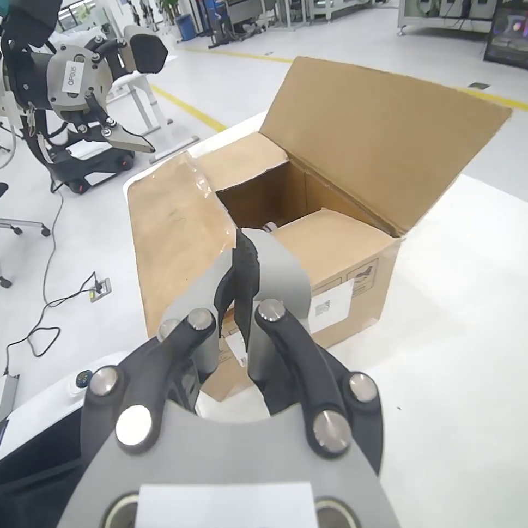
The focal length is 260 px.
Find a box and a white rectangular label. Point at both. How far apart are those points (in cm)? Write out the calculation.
Box: at (351, 152), depth ≈ 28.7 cm
White rectangular label: at (73, 68), depth ≈ 26.3 cm
Difference across the image ≈ 31.0 cm
Depth difference = 28.7 − 26.3 = 2.4 cm
Distance = √(difference across the image² + depth difference²) = √(31.0² + 2.4²) = 31.1 cm
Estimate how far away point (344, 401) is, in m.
0.07
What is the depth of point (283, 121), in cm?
38.9
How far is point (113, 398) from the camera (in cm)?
6.8
